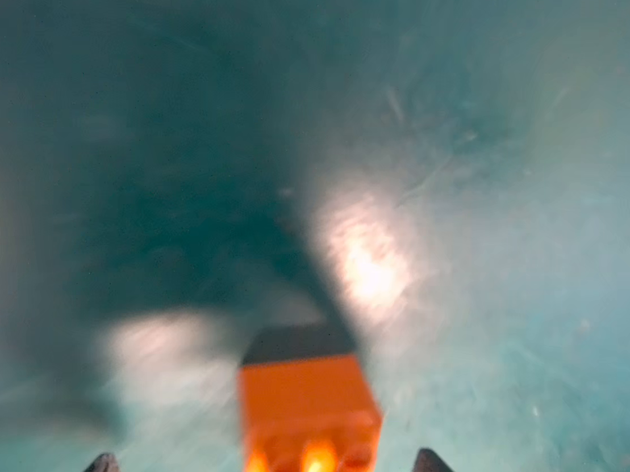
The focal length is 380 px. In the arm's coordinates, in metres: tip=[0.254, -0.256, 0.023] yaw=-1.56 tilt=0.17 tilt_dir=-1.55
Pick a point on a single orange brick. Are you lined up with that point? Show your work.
Single orange brick: pixel (308, 439)
Where the gripper would land: (265, 448)
Offset right in the image ≈ 0.008 m
Offset up in the image ≈ 0.010 m
Image right, in the arm's axes = (cos(yaw), sin(yaw)) = (cos(-1.56), sin(-1.56)) = (0.011, -1.000)
Image up, in the arm's axes = (-sin(yaw), cos(yaw)) = (1.000, 0.011)
Move = offset right × image right + offset up × image up = 0.008 × (0.011, -1.000) + 0.010 × (1.000, 0.011) = (0.010, -0.008) m
Target = tip + move = (0.254, -0.256) + (0.010, -0.008) = (0.264, -0.264) m
Distance to move = √(0.010² + (-0.008)²) = 0.013 m
Lined up (within 0.02 m)? 0.013 < 0.02, so yes
